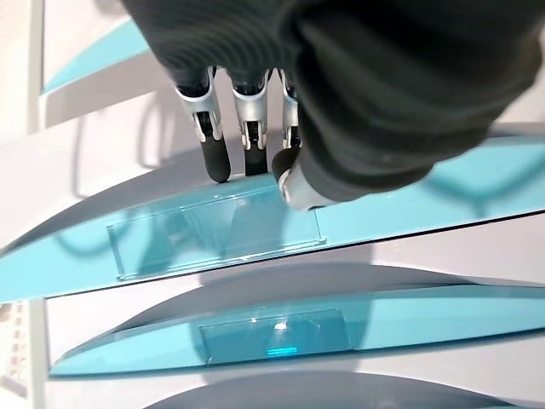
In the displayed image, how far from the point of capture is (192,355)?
0.501ft

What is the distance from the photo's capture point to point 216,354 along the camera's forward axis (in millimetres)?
151

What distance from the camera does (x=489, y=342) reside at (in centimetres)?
12.6

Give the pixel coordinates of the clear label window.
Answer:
(212, 230)

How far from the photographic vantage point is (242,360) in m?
0.150

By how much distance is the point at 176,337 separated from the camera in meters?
0.154

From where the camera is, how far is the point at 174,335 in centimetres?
15.4

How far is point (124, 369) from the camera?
157 millimetres
